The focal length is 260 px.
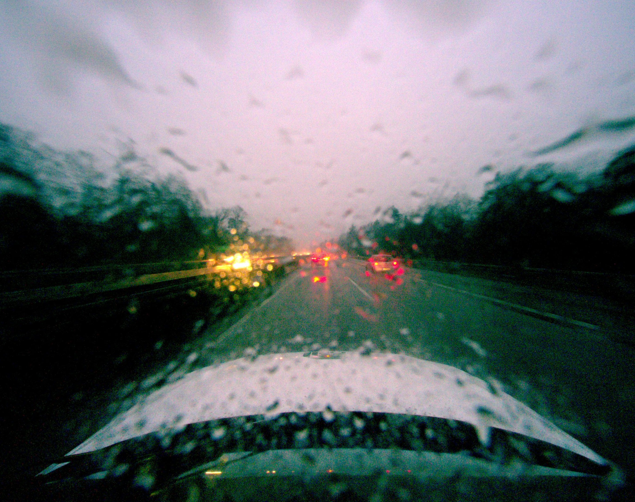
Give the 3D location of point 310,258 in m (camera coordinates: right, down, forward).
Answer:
(-0.64, 0.76, 26.06)

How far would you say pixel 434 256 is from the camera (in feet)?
77.0

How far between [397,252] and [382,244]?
1.01 meters

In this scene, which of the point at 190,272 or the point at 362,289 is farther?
the point at 362,289

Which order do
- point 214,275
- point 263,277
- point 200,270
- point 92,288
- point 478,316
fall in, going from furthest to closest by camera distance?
point 263,277
point 214,275
point 200,270
point 478,316
point 92,288

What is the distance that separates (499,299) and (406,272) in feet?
25.6

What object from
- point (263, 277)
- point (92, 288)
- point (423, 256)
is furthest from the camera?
point (423, 256)

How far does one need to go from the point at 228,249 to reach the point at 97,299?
96.2ft

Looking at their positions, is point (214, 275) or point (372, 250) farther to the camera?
point (372, 250)

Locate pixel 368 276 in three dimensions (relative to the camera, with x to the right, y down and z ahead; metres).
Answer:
(3.23, 1.57, 16.40)

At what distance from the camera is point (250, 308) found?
24.4 ft

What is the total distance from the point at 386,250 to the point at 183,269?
38.6ft

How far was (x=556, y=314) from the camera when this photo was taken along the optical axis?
6150 millimetres

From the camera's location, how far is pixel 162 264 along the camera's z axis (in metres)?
6.69

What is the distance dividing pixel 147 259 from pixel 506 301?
49859 millimetres

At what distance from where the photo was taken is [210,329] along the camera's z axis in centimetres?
554

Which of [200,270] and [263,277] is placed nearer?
[200,270]

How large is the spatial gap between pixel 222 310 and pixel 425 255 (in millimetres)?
20589

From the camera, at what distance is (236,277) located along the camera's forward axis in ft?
36.7

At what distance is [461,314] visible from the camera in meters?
6.26

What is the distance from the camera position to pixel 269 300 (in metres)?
8.90

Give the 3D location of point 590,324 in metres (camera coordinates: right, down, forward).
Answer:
(5.62, 1.48, 5.29)

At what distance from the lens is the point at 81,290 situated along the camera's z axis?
4.64m
